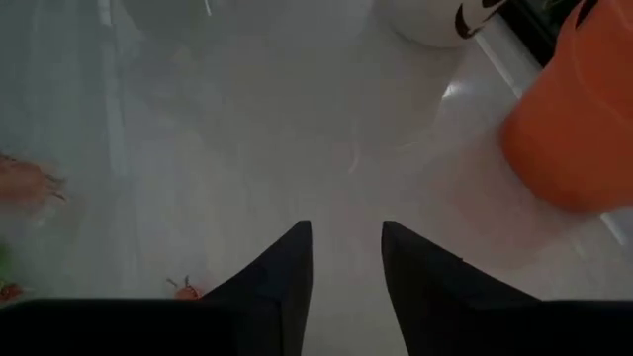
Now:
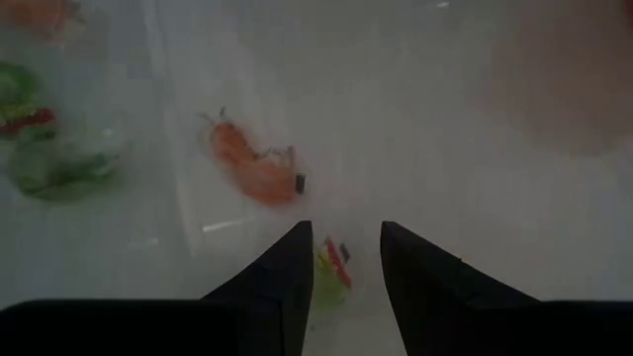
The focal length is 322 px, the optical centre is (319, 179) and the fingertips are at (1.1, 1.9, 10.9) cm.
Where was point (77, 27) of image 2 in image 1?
[59, 202]
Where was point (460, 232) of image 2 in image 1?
out of view
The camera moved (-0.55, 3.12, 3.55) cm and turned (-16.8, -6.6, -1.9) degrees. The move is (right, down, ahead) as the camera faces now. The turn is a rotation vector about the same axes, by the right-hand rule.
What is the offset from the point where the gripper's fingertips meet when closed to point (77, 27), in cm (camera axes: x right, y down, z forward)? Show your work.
In image 1: (59, 202)
Lens distortion: small
Corrected for the turn = (59, 202) rotated by (16.8, 6.6, 1.9) degrees = (111, 101)
Disparity in y = 101 - 27 = 74 px
Pixels from centre = 101 - 179 = -78 px
Depth = (focal length * move down - pixels from centre * move ahead) / disparity = (322 * 3.12 - (-78) * 3.55) / 74 = (1004.64 - (-276.9)) / 74 = 1281.54 / 74 = 17.3 cm
Right of the camera: about -13.2 cm
Down from the camera: about -8.3 cm
Offset = (right, down, depth) - fingertips = (-13.2, -8.3, 17.3) - (1.1, 1.9, 10.9) = (-14.3, -10.2, 6.4) cm
Would closing now pinch that exact spot? no
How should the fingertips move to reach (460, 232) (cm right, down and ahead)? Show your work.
In image 1: out of view, so can't triangulate
Depth: about 16.3 cm
Right of the camera = (x - centre x) * depth / focal length = (460 - 319) * 16.3 / 322 = 7.1 cm
Down from the camera = (y - centre y) * depth / focal length = (232 - 179) * 16.3 / 322 = 2.7 cm
Offset = (right, down, depth) - fingertips = (7.1, 2.7, 16.3) - (1.1, 1.9, 10.9) = (6.0, 0.8, 5.4) cm
Would closing now pinch that exact spot? no
